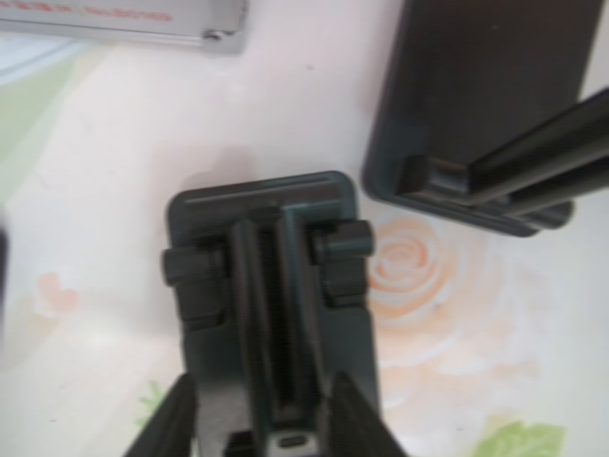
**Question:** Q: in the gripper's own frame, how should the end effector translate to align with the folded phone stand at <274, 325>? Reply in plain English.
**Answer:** 0.003 m right and 0.018 m up, then it's aligned.

